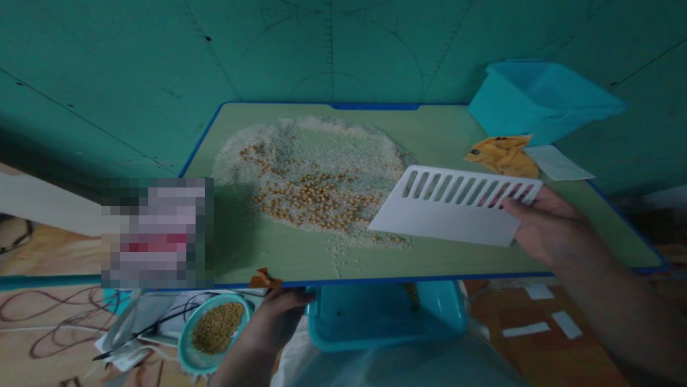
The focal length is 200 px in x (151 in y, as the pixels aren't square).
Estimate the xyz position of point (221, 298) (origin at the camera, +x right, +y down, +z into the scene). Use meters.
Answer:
(-0.423, 0.487, 0.704)

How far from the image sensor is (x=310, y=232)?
0.252 meters

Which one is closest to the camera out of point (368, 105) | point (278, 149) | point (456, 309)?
point (456, 309)

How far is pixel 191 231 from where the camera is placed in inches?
9.29

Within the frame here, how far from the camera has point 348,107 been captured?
1.374ft

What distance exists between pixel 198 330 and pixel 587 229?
3.231 ft

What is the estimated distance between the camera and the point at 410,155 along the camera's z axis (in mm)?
334

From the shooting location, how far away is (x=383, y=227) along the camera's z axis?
243 mm

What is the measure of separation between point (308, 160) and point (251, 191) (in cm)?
10.5

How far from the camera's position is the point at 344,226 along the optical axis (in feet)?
0.827

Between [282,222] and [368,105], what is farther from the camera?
[368,105]

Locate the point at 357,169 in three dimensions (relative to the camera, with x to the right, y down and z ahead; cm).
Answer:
(2.3, -5.0, 30.9)

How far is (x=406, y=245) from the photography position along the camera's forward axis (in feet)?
0.803

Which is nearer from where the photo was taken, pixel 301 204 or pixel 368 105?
pixel 301 204

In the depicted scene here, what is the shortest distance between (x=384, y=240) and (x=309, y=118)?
325 mm

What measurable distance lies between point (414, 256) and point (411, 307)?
16.6 cm

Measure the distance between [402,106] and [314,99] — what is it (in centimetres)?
18.8

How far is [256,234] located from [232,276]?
6.2cm

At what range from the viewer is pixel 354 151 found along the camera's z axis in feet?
1.109

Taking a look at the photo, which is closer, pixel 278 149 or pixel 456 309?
pixel 456 309

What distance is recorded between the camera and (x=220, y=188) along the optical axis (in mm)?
289

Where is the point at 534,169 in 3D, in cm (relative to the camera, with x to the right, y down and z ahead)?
(30.2, -5.1, 30.8)

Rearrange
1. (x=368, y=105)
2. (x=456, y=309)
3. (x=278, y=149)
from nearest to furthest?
(x=456, y=309)
(x=278, y=149)
(x=368, y=105)
